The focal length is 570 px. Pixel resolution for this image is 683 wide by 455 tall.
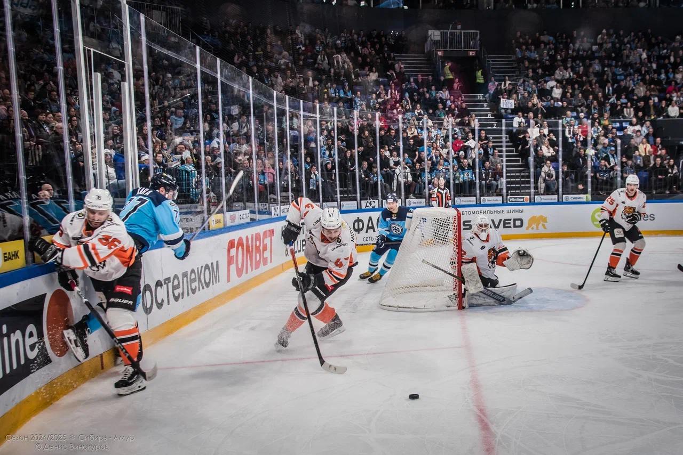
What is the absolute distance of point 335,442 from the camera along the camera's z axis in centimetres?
289

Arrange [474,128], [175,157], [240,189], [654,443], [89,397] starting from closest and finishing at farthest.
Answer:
[654,443]
[89,397]
[175,157]
[240,189]
[474,128]

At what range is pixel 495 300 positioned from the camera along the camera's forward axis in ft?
20.1

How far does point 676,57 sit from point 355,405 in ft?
65.9

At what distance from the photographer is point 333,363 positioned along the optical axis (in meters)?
4.27

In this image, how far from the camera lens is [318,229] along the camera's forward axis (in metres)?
4.70

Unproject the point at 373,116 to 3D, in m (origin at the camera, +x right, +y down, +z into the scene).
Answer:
(0.62, -2.17, 11.16)

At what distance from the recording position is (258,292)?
7.20m

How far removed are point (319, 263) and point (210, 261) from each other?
172cm

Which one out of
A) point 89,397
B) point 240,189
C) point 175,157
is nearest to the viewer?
point 89,397

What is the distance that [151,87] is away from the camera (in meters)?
5.39

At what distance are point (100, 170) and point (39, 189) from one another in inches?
28.5

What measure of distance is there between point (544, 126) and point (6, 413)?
12103mm

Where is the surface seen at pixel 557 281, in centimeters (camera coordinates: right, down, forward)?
(286, 71, 756)

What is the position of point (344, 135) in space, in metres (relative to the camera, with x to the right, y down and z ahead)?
(0.06, -1.73, 10.74)

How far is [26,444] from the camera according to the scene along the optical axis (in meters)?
2.94

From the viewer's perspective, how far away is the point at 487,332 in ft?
16.6

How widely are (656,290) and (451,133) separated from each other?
20.1ft

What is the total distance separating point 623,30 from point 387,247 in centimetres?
1710

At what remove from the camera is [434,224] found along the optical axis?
655 centimetres

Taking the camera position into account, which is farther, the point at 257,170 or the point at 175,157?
the point at 257,170

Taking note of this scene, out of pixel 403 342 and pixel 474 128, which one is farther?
pixel 474 128
